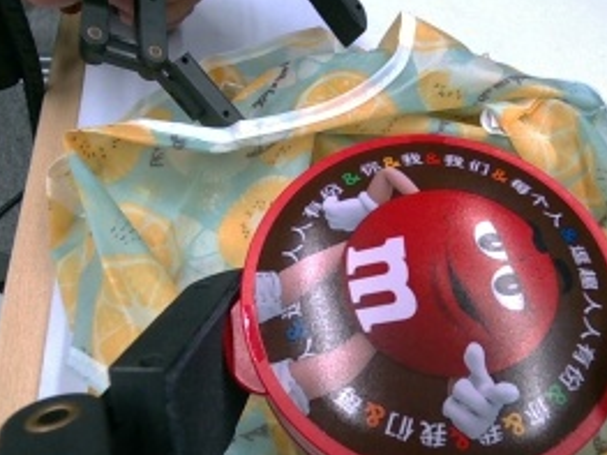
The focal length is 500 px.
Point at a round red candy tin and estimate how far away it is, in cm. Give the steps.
Position in the image: (435, 301)
Edges: (277, 417), (590, 216)
Size in the image = sqrt((590 - 277)^2 + (417 - 216)^2) = 372 px
True size ≈ 6.6 cm
Depth = focal length * true size / size in the image = 500 * 6.6 / 372 = 8.9 cm
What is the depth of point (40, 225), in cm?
25.4
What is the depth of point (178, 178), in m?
0.229
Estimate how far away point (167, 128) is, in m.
0.209
